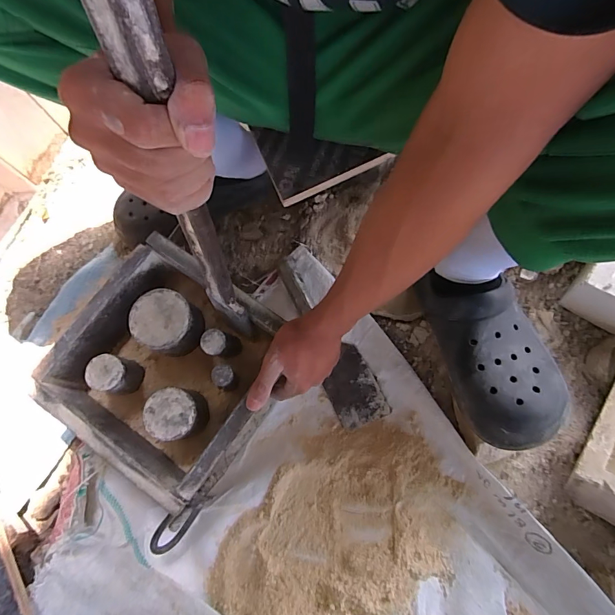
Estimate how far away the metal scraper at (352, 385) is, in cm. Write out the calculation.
Endpoints: (342, 343), (378, 418)
Physical span ≈ 11.9 cm
Apparent span = √((378 - 342)² + (418 - 343)²) = 83 px
Focal length ≈ 380 px
Distance = focal length · physical span / apparent span = 380 · 11.9 / 83 = 54.5 cm
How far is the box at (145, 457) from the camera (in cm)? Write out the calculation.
Endpoints: (155, 234), (159, 554)
Physical span ≈ 39.3 cm
Apparent span = √((159 - 155)² + (554 - 234)²) = 320 px
Distance = focal length · physical span / apparent span = 380 · 39.3 / 320 = 46.7 cm
